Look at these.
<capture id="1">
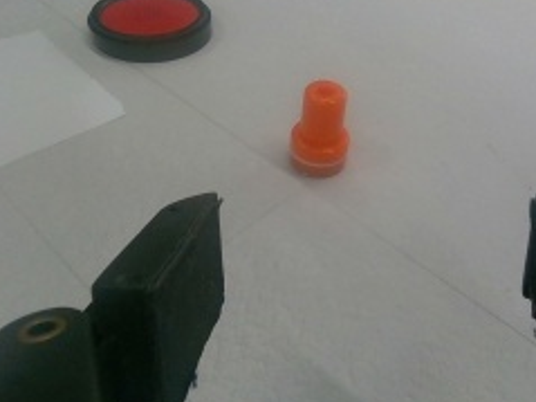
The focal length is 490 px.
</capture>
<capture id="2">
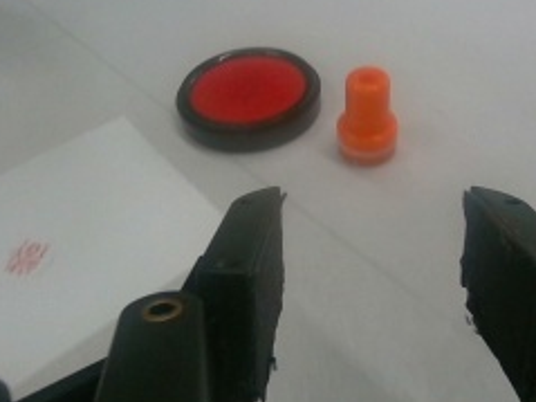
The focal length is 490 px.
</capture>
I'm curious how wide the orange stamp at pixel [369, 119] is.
0.022m
